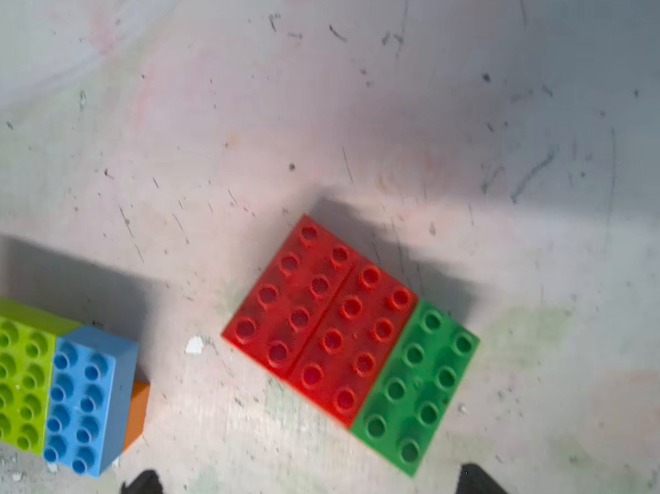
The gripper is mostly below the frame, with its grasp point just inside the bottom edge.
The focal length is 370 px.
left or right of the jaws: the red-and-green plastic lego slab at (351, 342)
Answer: The answer is right.
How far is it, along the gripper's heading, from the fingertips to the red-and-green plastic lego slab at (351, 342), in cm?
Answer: 7.1 centimetres along the approach axis.
